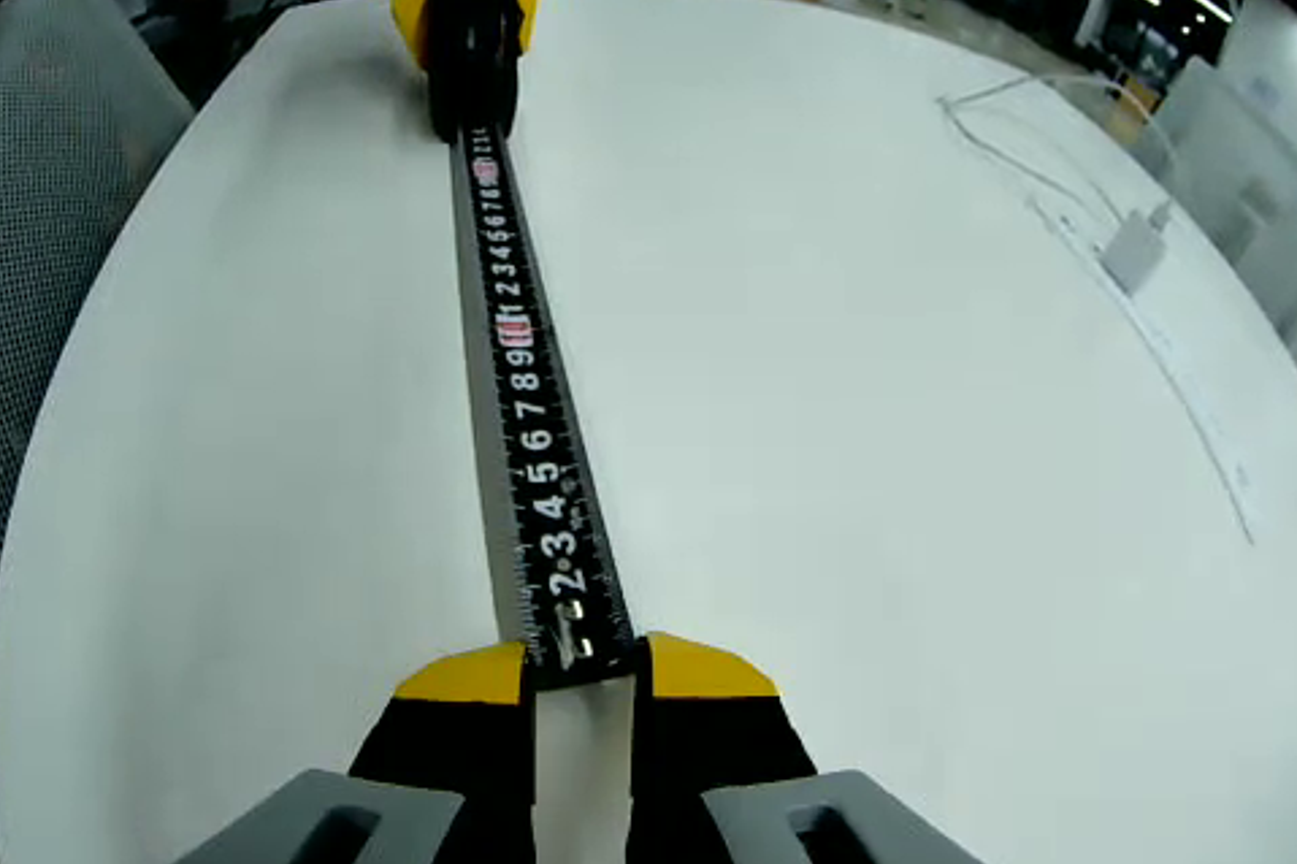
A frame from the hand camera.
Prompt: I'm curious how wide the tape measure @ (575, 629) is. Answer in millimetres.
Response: 28 mm

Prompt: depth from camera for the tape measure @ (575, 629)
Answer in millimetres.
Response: 118 mm

